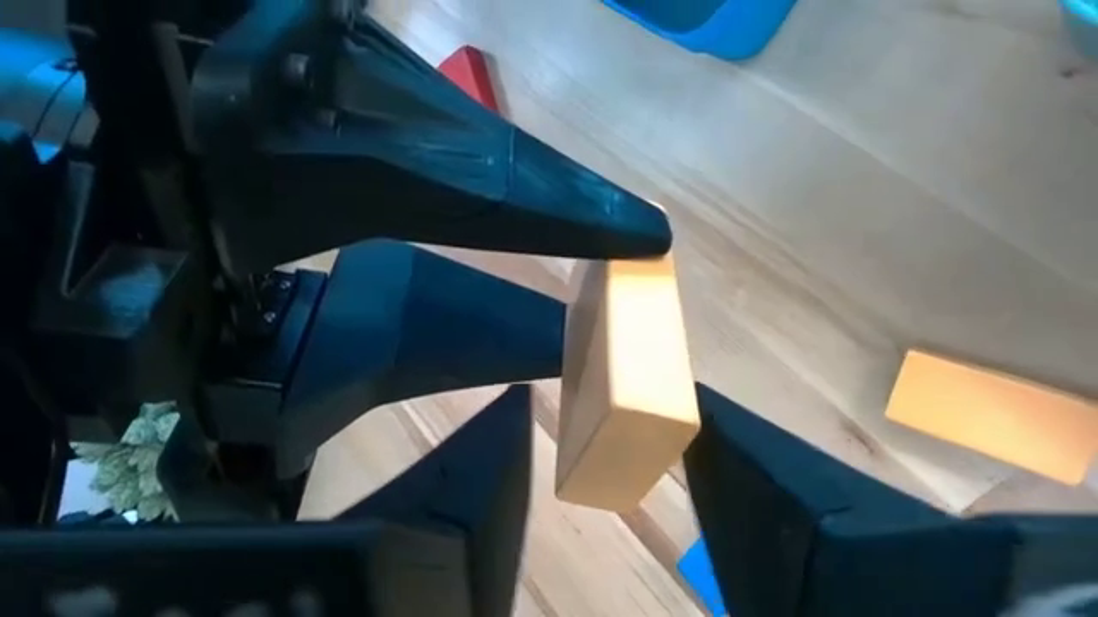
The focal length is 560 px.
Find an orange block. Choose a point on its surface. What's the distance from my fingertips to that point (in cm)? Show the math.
Where the fingertips would meet: at (611, 405), depth ≈ 10.9 cm
Orange block: at (627, 386), depth ≈ 8.5 cm
Forward = object depth − fingertip depth = 8.5 − 10.9 = -2.4 cm
Right of the fingertips ≈ 0.0 cm
Down from the fingertips ≈ -0.7 cm
Total distance = √(forward² + right² + down²) = √((-2.4)² + 0.0² + (-0.7)²) = 2.5 cm
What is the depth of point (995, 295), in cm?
20.9
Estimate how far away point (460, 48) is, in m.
0.336
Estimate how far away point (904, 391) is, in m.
0.216
